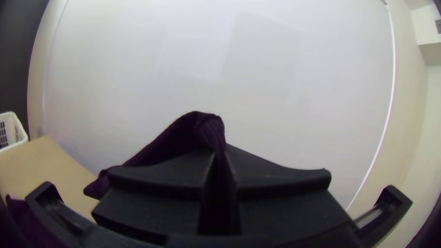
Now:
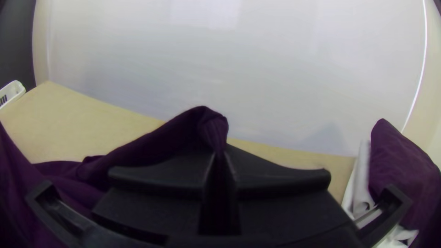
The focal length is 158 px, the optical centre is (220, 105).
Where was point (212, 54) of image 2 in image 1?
hidden
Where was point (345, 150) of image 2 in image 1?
hidden
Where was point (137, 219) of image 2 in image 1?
on the gripper
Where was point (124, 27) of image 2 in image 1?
[115, 123]
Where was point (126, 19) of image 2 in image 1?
[116, 116]
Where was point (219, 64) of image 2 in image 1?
hidden
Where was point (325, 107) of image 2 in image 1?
hidden
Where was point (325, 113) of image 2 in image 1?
hidden
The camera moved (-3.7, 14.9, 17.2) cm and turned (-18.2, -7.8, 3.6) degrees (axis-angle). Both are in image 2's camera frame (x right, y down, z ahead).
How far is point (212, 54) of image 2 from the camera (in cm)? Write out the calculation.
In image 1: hidden, so can't triangulate
Estimated depth ≈ 35.6 cm
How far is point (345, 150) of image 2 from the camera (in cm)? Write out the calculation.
In image 1: hidden, so can't triangulate
Estimated depth ≈ 40.9 cm
